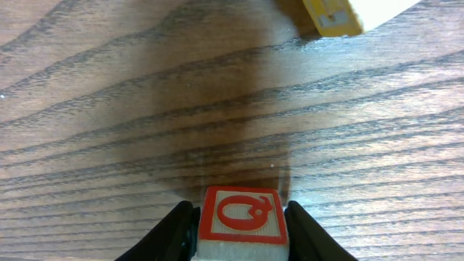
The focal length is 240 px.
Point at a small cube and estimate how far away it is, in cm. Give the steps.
Pixel: (242, 230)
Edge pixels: (200, 223), (285, 223)
Size in pixels = 285 - 200 = 85 px
Physical size ~ 2.8 cm
Depth = focal length * physical size / size in pixels = 240 * 2.8 / 85 = 7.9 cm
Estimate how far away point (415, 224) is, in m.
0.104
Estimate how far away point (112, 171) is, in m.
0.102
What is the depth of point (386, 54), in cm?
7.9
